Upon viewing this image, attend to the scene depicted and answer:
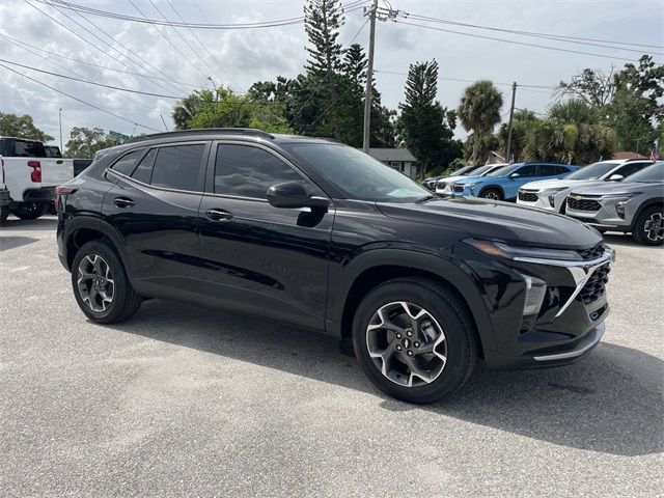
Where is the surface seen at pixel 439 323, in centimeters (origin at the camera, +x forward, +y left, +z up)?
(301, -65, -45)

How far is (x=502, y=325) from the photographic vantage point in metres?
2.88

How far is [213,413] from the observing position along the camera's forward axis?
311 cm

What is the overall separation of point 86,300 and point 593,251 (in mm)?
4306

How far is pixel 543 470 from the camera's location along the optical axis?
8.27 ft

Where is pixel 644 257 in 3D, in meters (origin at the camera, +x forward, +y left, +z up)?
(7.91, -4.95, -0.14)

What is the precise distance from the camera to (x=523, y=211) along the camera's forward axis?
11.5 feet

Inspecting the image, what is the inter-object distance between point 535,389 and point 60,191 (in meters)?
4.54

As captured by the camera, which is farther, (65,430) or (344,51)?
(344,51)

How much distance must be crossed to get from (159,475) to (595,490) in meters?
2.11

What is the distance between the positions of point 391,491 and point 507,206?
220 centimetres

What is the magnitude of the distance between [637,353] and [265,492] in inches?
128

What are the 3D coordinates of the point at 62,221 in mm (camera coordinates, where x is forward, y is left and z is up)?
(4824, 2602, 266)

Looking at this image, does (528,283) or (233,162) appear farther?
(233,162)

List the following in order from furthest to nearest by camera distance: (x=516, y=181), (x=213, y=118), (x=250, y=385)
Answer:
(x=213, y=118) > (x=516, y=181) > (x=250, y=385)

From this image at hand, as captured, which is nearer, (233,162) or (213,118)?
(233,162)

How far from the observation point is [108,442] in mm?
2789

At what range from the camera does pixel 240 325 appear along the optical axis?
4.72 metres

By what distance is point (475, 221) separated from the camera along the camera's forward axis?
305 cm

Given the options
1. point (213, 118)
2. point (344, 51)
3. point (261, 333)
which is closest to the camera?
point (261, 333)

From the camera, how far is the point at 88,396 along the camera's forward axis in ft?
10.9

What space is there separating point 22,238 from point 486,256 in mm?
9962

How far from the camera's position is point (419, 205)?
3.42 metres
